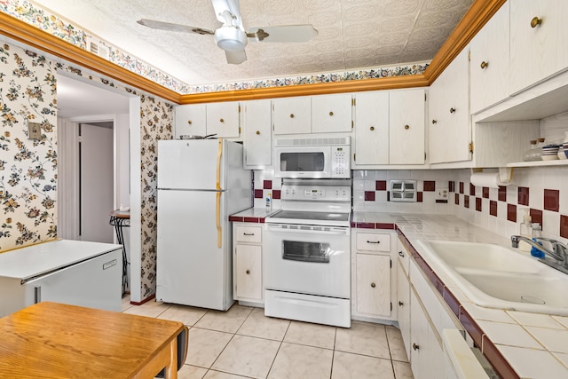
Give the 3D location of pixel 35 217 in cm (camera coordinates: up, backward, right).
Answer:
(-20, -184, -172)

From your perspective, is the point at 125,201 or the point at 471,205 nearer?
the point at 471,205

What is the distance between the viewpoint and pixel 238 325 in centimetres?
238

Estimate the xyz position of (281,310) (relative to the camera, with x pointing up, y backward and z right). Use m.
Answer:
(-1.11, -2.44, -0.02)

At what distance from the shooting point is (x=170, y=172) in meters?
2.64

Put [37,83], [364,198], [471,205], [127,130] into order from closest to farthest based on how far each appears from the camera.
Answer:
1. [37,83]
2. [471,205]
3. [364,198]
4. [127,130]

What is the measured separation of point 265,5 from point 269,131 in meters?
1.21

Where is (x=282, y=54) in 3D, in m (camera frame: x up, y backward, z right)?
(1.30, -2.55, -0.01)

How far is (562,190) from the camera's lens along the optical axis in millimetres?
1278

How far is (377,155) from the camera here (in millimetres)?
2607

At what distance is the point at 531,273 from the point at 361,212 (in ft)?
5.66

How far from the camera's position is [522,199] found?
1.59 metres

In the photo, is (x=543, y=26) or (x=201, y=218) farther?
(x=201, y=218)

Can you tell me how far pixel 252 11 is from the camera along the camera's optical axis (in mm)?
1909

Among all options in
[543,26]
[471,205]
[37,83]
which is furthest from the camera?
[471,205]

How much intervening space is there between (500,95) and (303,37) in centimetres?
109

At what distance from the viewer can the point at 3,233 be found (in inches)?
65.3

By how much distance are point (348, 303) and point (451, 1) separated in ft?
7.79

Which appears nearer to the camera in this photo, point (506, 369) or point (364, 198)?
point (506, 369)

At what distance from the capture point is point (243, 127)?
9.64 ft

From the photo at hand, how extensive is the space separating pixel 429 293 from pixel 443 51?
1.71 metres

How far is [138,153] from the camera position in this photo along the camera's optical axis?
2730mm

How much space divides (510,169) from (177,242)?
2.71 m
